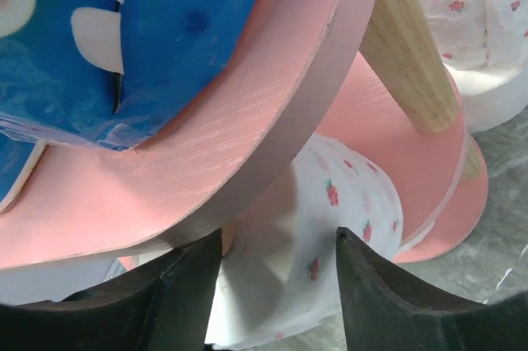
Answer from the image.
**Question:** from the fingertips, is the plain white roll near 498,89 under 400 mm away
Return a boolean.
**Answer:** True

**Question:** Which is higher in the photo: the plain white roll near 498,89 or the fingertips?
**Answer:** The plain white roll near 498,89

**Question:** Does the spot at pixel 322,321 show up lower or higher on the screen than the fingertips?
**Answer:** Lower

